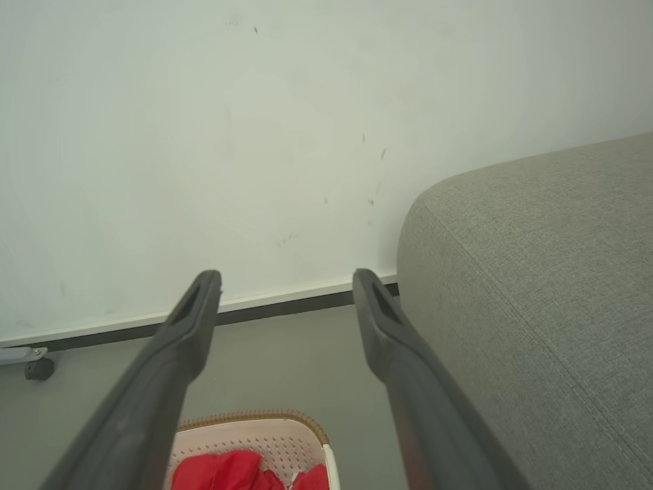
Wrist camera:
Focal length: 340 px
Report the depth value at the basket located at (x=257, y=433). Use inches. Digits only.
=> 17.6
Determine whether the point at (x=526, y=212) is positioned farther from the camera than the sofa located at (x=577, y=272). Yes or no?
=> yes
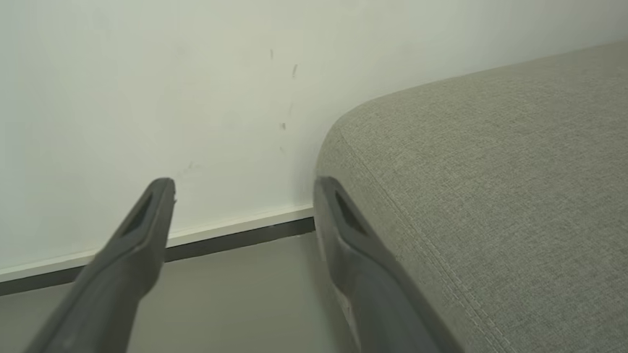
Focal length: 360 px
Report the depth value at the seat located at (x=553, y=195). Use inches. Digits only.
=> 10.6
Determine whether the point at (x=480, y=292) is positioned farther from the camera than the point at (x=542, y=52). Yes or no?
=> no
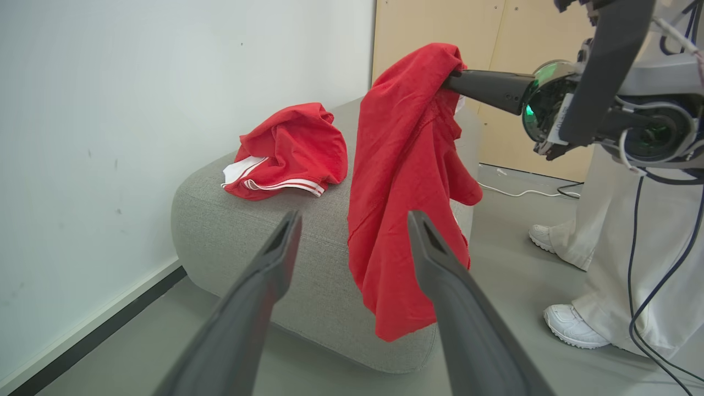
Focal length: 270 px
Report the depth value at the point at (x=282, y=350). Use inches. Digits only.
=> 22.1
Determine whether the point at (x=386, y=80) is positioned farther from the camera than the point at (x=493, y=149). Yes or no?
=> no
